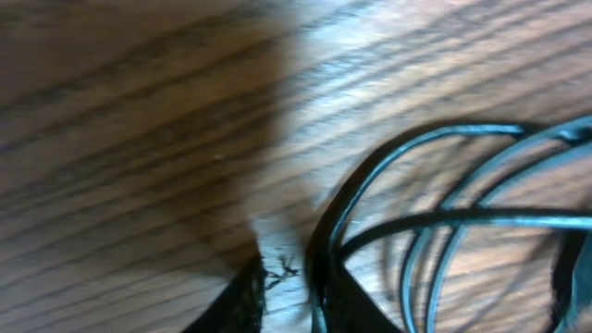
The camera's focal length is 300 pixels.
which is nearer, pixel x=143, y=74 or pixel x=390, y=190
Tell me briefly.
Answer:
The nearer one is pixel x=143, y=74.
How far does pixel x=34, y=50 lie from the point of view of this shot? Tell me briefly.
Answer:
63 mm or so.
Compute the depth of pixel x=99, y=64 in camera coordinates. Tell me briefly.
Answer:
Around 66 mm.
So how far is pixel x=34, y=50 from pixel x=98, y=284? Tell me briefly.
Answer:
Approximately 64 mm.
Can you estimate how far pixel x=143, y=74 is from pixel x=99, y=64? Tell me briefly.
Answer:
roughly 9 mm
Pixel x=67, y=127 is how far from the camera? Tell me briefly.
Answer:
Roughly 70 mm.
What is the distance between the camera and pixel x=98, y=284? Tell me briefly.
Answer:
87 mm or so.
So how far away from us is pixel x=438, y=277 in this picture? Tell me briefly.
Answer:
That's 113 mm.
